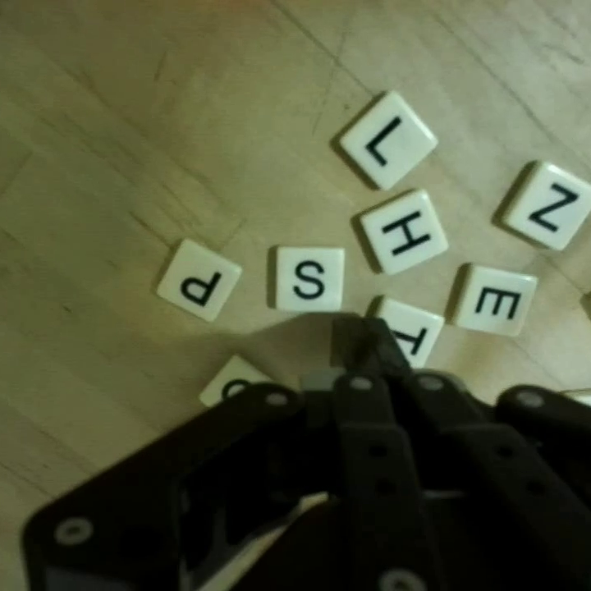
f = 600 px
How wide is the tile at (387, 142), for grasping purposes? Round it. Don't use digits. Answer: Two centimetres.
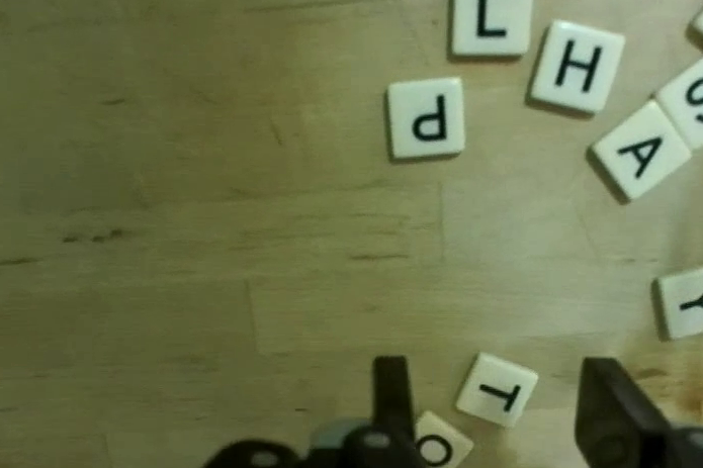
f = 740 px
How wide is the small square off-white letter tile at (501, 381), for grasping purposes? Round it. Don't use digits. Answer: Two centimetres.
